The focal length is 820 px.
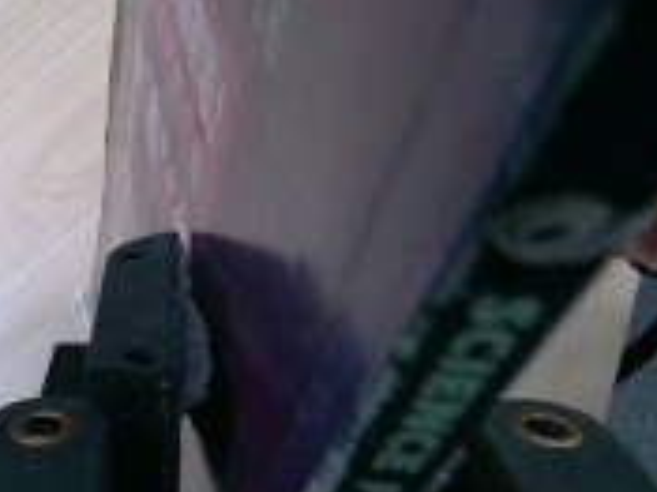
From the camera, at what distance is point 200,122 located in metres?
0.099

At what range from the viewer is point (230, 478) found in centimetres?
7.6

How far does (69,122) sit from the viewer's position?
392 millimetres

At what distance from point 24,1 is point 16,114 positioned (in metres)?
0.100

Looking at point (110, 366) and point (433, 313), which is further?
point (110, 366)

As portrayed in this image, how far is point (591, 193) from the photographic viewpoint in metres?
0.041

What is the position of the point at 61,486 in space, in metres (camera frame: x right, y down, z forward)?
(-0.022, 0.020, 0.063)

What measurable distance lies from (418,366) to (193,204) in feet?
0.192

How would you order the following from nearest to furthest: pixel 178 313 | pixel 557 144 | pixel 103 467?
pixel 557 144 < pixel 103 467 < pixel 178 313

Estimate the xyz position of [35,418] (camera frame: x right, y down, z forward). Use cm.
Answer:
(-2.7, 1.6, 7.2)

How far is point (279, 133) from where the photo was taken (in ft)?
0.227

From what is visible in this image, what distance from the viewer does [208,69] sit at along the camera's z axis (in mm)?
95

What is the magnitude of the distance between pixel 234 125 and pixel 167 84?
0.196 feet

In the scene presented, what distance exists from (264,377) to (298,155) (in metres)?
0.019

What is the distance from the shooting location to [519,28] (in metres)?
0.039

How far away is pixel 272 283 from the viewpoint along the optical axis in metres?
0.069

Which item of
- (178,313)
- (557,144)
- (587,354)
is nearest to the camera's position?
(557,144)

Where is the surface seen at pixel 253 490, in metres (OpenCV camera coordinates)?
(-0.006, 0.021, 0.069)

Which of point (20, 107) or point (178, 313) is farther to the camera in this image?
point (20, 107)

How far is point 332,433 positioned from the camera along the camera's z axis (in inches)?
2.13

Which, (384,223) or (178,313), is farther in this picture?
(178,313)

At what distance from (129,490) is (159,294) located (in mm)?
22

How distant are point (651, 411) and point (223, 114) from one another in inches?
48.44
